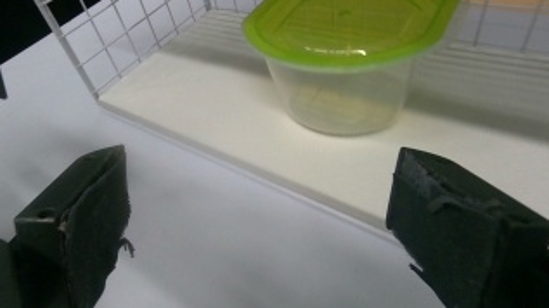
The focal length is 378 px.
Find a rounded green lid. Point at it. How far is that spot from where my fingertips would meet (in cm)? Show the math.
Where the fingertips would meet: pixel (250, 175), depth ~ 11.2 cm
Rounded green lid: pixel (357, 12), depth ~ 20.0 cm
Ahead = object depth - fingertip depth = 20.0 - 11.2 = 8.8 cm
Right of the fingertips ~ 6.4 cm
Down from the fingertips ~ -8.2 cm
Total distance = sqrt(ahead**2 + right**2 + down**2) = sqrt(8.8**2 + 6.4**2 + (-8.2)**2) = 13.6 cm
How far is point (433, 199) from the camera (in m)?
0.079
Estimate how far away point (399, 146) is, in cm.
20.5
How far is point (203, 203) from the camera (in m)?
0.230
